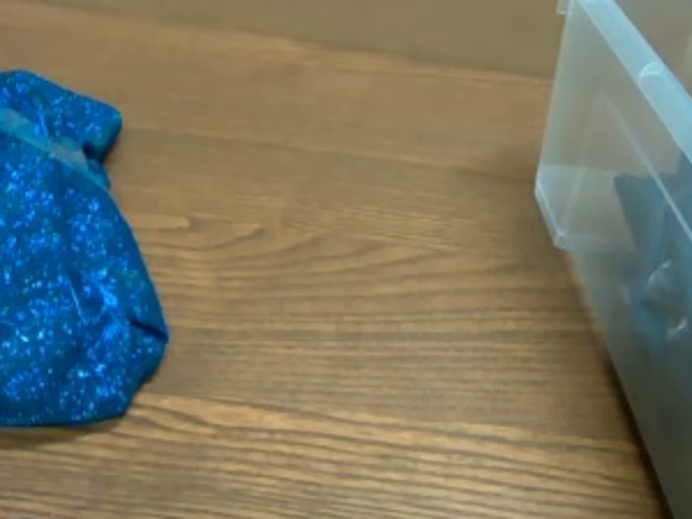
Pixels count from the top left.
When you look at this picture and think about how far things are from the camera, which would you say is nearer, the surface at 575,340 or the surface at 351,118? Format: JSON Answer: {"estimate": "surface at 575,340"}
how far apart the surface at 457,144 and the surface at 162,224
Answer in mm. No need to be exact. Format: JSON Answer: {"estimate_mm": 203}
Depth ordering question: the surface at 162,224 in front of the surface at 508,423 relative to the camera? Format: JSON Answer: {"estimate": false}
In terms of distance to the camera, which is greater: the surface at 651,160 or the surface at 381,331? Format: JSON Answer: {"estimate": "surface at 381,331"}
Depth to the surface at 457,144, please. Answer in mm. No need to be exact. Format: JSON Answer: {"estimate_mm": 496}
